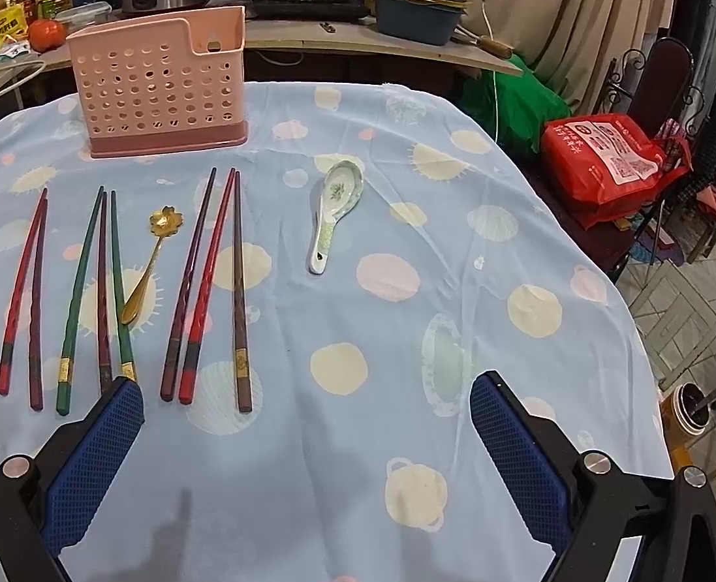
Point x=550, y=222 appears at a camera distance of 0.343m.
Between point x=234, y=261 and point x=282, y=530, the nearer to the camera turns out to be point x=282, y=530.
The camera sees point x=134, y=11 at a depth of 0.731m.
Measured from the camera, point x=299, y=151 is 0.401m away.
